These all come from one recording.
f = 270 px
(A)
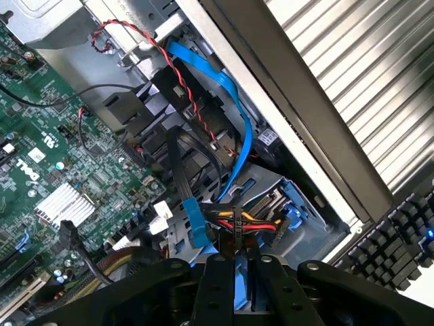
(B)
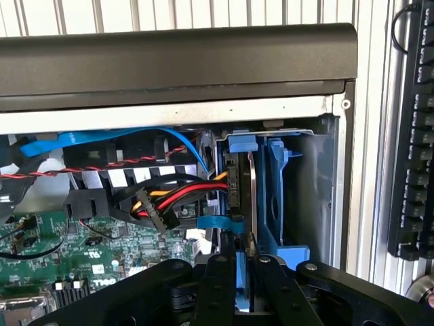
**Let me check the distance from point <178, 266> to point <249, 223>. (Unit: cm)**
8.2 cm

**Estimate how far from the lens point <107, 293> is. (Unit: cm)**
8.2 cm

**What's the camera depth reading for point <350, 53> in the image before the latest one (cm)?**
37.4 cm

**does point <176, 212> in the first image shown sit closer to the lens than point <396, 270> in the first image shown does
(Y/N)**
Y

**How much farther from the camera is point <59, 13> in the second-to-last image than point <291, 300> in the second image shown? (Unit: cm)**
12.2 cm

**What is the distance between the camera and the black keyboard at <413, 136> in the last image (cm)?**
30.0 cm

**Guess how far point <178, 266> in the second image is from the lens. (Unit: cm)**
10.1 cm

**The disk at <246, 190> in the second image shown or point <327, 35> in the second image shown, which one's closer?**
point <327, 35> in the second image shown

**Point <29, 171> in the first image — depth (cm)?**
28.5 cm

